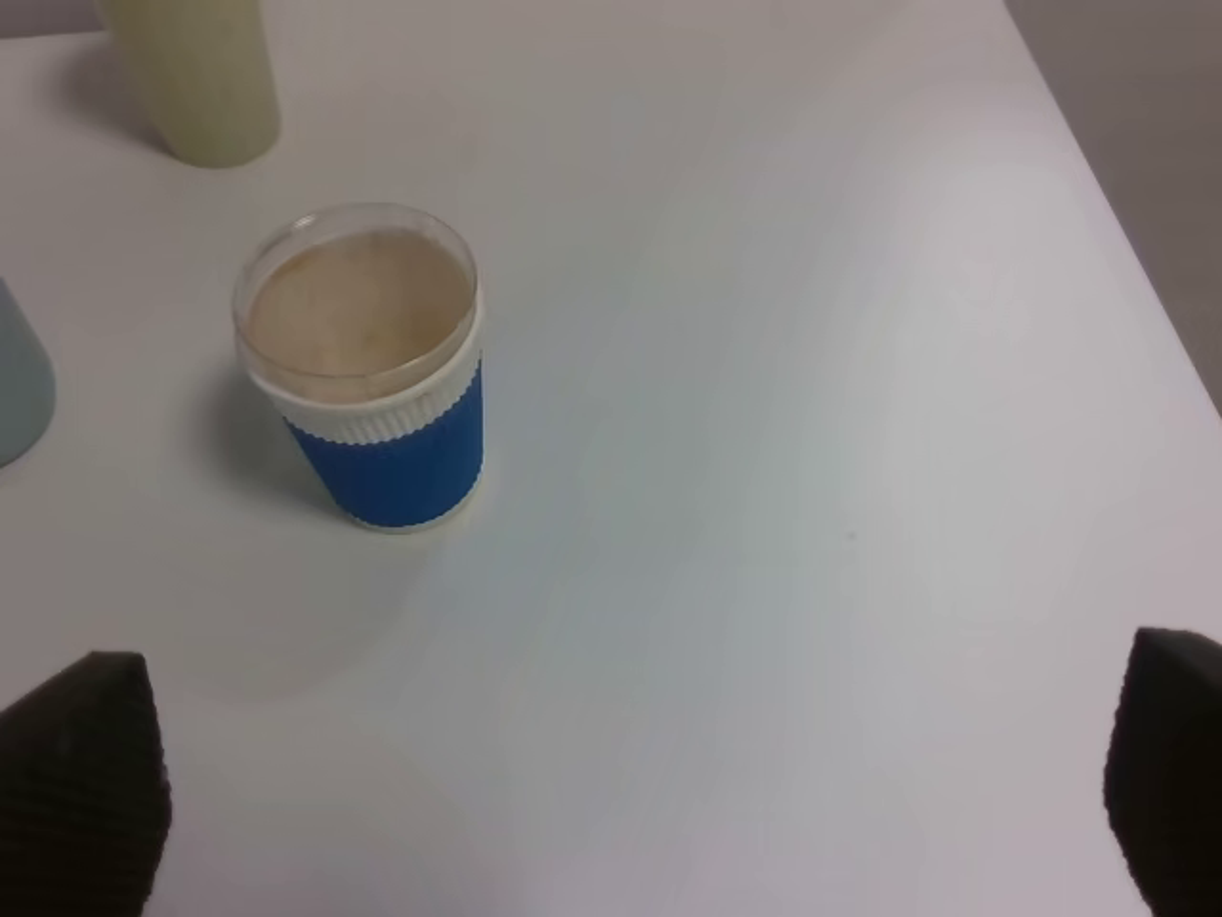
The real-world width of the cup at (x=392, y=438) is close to 3 inches.
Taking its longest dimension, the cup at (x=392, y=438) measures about 4 inches.
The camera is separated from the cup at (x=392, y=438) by 14 inches.
